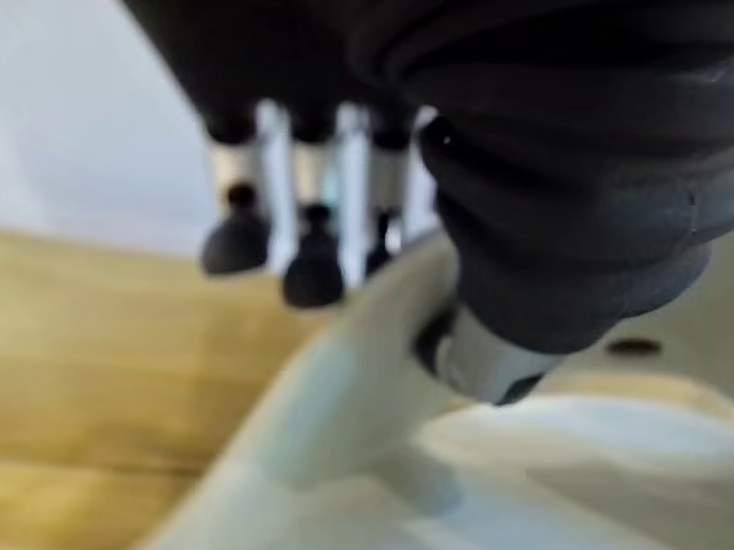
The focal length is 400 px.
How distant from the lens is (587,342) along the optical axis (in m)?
0.085

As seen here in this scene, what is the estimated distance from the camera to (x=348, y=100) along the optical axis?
10.2cm

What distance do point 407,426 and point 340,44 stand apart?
0.400ft

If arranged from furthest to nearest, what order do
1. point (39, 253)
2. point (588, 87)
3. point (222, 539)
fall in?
point (39, 253)
point (222, 539)
point (588, 87)

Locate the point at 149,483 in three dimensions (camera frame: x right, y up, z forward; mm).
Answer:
(-86, -83, 158)

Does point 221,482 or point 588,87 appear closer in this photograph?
point 588,87

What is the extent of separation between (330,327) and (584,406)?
0.125m

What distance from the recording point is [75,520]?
0.469ft

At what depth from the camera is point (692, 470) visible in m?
0.148

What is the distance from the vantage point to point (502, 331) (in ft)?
0.284

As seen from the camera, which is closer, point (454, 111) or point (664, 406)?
point (454, 111)

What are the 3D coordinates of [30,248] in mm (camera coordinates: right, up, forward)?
(-190, 15, 231)

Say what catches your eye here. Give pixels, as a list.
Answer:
- pale strap [335,372]

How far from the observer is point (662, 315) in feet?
0.492

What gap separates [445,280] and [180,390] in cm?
14.4

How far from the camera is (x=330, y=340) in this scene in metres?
0.113

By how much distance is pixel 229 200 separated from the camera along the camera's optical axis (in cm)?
12.4

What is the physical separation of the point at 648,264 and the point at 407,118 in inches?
2.79
